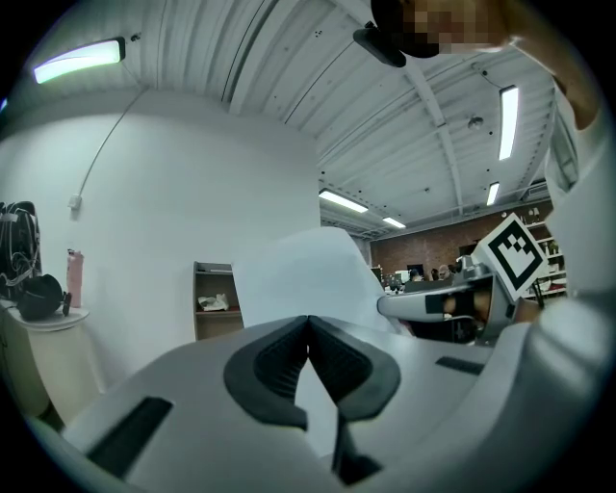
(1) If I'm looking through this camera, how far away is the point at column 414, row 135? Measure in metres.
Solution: 1.36 m
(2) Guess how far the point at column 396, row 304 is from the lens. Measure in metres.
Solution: 0.14 m
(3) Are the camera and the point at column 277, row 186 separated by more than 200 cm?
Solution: nope
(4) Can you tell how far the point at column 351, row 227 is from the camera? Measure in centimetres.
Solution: 441 cm
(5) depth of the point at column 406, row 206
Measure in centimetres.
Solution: 331 cm
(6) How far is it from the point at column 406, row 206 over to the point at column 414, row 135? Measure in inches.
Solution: 92 in
